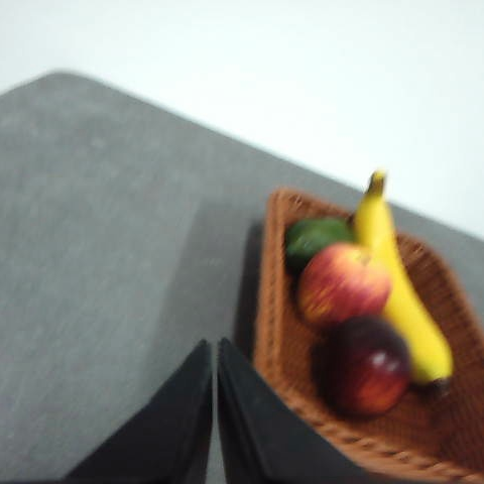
Operator: up or down, gripper frame, gripper line to the brown woven wicker basket at column 468, row 436, how far
[cm] Format: JSON Positive means down.
Robot: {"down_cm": 16.5}
Operator: If the hand keeps moving straight where it points, how far until the fingertips are level with the red-orange apple-like fruit at column 343, row 284 in cm? Format: JSON
Robot: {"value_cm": 21.5}
Operator: If I wanted my jaws lined up with the brown woven wicker basket at column 468, row 436, how far would I slide sideways in cm? Format: JSON Count left as positive.
Robot: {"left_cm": -17.3}
Operator: Right or left: which way to slide the gripper toward the banana at column 405, row 312? Format: JSON
Robot: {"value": "right"}
